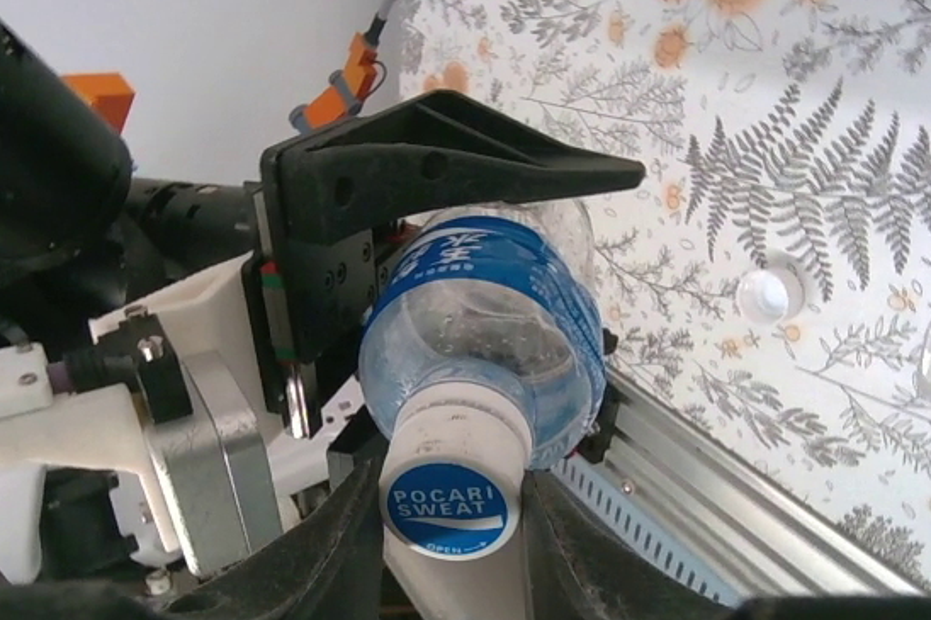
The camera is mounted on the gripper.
If the end effector travels 30cm straight along where it's pointed, does it stop short of the loose cap at (770, 291)?
No.

Which way should I jog the tool to line it up with the loose cap at (770, 291), left or right?
Right.

